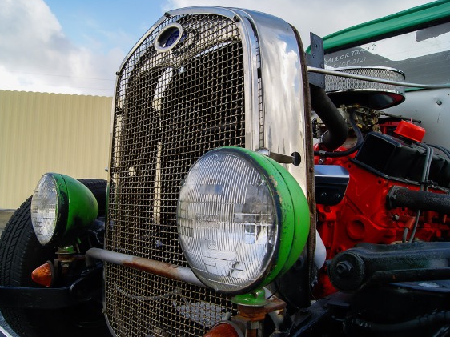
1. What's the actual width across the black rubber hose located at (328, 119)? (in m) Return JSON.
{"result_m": 0.038}
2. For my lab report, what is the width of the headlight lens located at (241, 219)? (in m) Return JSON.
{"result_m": 0.175}
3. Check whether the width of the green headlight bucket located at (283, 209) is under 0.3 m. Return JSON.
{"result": true}
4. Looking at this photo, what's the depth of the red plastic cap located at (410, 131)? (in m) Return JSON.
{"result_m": 1.521}
